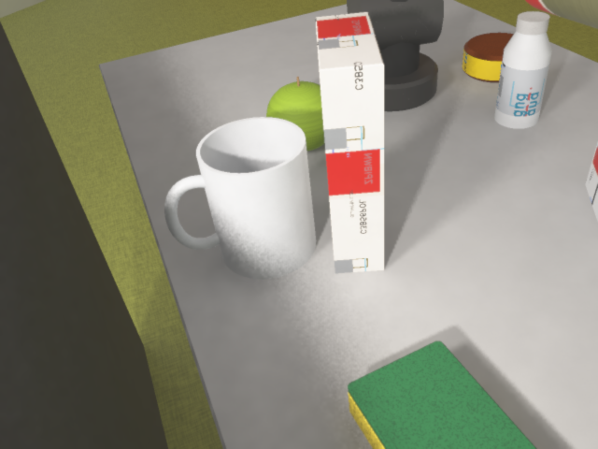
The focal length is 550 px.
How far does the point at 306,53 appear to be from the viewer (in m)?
0.822

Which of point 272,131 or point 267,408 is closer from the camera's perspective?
point 267,408

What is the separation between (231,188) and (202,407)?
846 mm

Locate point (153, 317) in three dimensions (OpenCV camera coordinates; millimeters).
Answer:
(-356, 228, 1338)

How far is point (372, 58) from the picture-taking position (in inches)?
13.73

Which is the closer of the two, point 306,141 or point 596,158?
point 596,158

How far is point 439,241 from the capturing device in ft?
1.559

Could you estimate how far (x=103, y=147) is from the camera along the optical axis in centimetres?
201.7

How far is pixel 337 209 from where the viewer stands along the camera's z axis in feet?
1.356

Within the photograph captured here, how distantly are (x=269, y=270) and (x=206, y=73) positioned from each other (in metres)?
0.449

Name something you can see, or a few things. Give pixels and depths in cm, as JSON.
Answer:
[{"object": "mug", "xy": [252, 202], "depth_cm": 40.9}, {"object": "box", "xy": [353, 138], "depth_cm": 37.5}, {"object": "bottle", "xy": [524, 72], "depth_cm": 56.2}]

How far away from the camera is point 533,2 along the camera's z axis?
0.899 feet

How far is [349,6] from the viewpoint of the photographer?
64.8cm

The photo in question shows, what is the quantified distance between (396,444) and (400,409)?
2.3 cm

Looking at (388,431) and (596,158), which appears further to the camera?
(596,158)

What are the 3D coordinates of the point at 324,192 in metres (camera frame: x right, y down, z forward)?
(0.026, -0.032, 0.548)

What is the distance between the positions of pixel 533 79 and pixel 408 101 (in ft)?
0.458

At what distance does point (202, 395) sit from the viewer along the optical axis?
1.154 m
